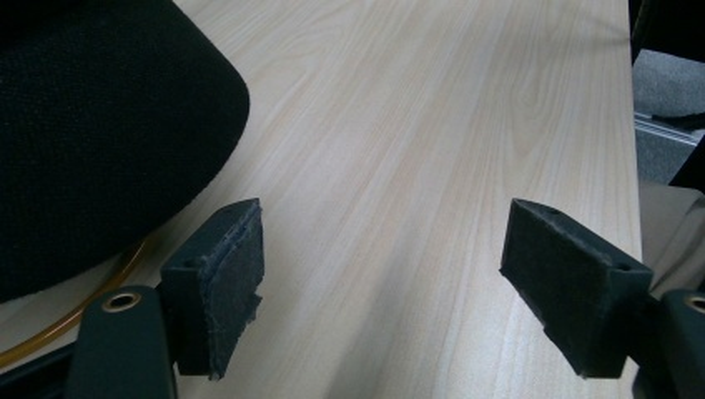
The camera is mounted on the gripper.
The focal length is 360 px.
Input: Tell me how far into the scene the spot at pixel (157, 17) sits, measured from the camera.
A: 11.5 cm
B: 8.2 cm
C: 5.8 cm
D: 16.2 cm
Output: A
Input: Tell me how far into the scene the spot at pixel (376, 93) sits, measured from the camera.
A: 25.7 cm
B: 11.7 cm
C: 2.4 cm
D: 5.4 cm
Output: A
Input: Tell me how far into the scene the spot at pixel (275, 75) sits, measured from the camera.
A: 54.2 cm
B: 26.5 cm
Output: B
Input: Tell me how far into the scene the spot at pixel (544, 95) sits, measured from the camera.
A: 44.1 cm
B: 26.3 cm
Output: B
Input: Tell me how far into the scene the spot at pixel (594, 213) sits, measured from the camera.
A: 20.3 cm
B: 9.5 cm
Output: A
